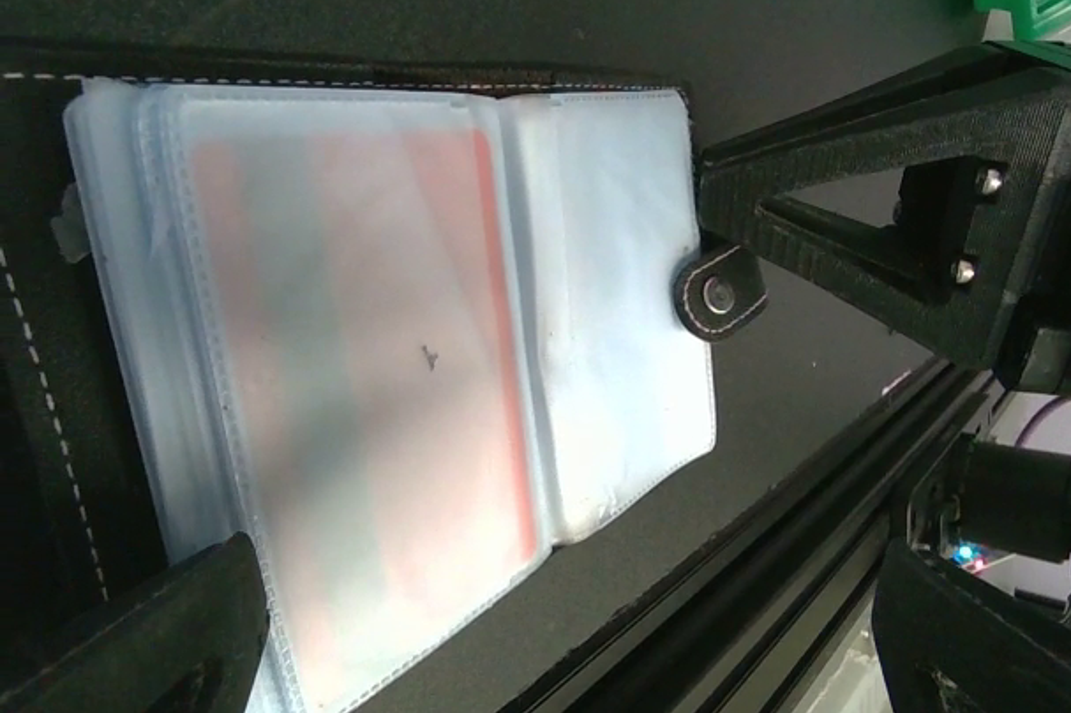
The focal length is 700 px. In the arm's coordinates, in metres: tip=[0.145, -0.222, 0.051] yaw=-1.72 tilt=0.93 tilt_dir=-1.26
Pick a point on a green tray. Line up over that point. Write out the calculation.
Green tray: at (1045, 2)
Going straight down, the gripper lands at: (427, 531)
Error right in the picture ≈ 0.388 m
Error up in the picture ≈ 0.194 m
Picture right, in the arm's axes = (cos(yaw), sin(yaw)) = (cos(-1.72), sin(-1.72)) = (-0.149, -0.989)
Picture up, in the arm's axes = (-sin(yaw), cos(yaw)) = (0.989, -0.149)
Move = error right × picture right + error up × picture up = 0.388 × (-0.149, -0.989) + 0.194 × (0.989, -0.149) = (0.134, -0.413) m
Target = tip + move = (0.145, -0.222) + (0.134, -0.413) = (0.279, -0.635) m
Distance to move = √(0.134² + (-0.413)²) = 0.434 m
Lined up before the move (within 0.02 m)? 0.434 ≥ 0.02, so no
